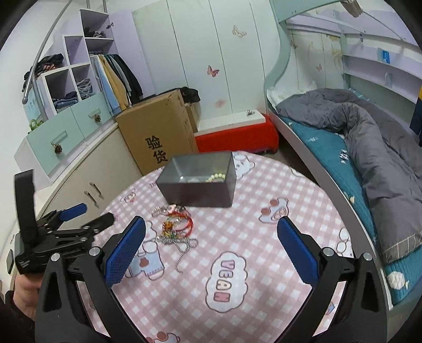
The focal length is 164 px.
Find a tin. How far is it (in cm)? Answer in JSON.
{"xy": [200, 182], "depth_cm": 27.6}
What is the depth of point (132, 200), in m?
0.386
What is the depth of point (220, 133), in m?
1.420
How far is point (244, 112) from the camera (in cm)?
158.4
